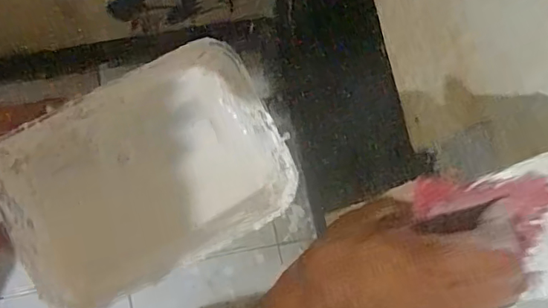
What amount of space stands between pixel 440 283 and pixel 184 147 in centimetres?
17.8

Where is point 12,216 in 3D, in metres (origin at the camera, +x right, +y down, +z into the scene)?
(-0.152, 0.036, 0.294)

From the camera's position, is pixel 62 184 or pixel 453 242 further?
pixel 62 184

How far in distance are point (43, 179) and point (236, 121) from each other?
0.436 feet

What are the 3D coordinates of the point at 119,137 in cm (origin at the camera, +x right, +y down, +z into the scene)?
(-10.3, -1.1, 34.4)

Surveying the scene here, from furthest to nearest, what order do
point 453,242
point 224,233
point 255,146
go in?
point 255,146 > point 224,233 > point 453,242

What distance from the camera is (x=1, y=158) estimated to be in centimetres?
29.8

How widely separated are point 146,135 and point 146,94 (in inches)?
1.10

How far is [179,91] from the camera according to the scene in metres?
0.345

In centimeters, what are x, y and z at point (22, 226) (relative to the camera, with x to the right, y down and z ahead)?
(-14.8, 4.3, 29.9)

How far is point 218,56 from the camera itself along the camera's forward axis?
31.0 cm

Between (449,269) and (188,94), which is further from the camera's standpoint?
(188,94)

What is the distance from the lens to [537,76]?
364 millimetres

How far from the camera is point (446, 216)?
0.311 metres

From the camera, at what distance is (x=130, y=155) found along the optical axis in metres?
0.347

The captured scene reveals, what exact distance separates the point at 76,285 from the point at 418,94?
1.211 feet

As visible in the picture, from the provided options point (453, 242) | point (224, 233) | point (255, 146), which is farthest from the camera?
point (255, 146)

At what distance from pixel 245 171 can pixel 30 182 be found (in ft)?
0.462

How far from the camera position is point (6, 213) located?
0.958 feet

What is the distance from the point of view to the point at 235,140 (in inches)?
13.99

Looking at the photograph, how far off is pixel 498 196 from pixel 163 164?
8.07 inches

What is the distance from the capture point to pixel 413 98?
540 mm

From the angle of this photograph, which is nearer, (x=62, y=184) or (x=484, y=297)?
(x=484, y=297)
